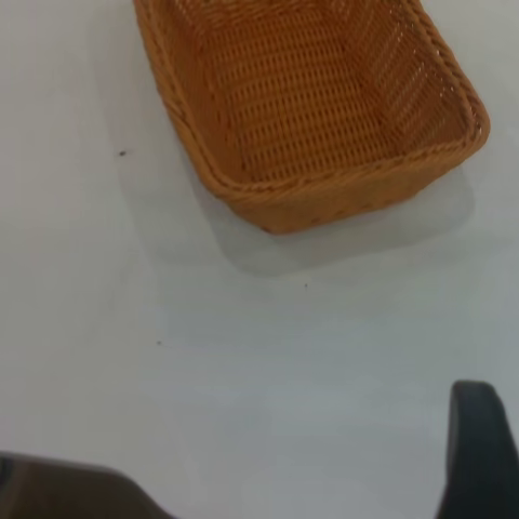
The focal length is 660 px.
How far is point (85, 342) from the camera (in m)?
0.45
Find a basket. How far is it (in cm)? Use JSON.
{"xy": [318, 110], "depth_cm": 55.0}
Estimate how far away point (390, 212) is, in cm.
51.0
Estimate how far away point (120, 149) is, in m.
0.53
